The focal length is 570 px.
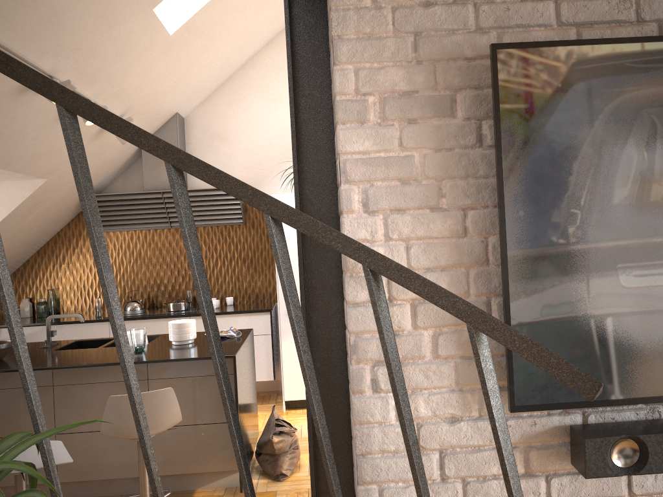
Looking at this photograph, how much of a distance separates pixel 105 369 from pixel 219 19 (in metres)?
2.88

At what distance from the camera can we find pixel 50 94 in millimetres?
1236

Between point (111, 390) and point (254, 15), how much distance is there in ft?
11.3

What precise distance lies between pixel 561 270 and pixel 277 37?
5.37m

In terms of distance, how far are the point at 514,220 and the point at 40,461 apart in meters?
2.48

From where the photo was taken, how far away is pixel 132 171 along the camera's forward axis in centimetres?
604

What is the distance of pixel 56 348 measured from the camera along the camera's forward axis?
397 cm

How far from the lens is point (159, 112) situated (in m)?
5.42

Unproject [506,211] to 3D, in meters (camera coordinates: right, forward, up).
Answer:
(0.40, 1.30, 0.03)

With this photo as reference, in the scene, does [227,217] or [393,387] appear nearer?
[393,387]

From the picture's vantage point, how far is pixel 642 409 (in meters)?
1.38

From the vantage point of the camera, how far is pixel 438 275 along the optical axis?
137cm

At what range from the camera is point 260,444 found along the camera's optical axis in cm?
387

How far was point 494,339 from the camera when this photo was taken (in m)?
1.16

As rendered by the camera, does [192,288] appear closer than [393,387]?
No

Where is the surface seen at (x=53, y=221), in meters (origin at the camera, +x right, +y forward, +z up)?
(-2.74, 5.66, 0.02)

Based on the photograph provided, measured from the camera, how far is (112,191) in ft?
19.8

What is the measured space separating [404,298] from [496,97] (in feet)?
1.67

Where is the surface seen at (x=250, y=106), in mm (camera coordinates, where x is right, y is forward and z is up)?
(-864, 6098, 1252)

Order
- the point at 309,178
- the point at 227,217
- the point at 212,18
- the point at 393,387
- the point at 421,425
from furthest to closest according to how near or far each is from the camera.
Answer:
the point at 227,217, the point at 212,18, the point at 309,178, the point at 421,425, the point at 393,387

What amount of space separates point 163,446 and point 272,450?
27.7 inches

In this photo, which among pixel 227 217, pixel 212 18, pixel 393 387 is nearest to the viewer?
pixel 393 387

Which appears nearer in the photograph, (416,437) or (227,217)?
(416,437)
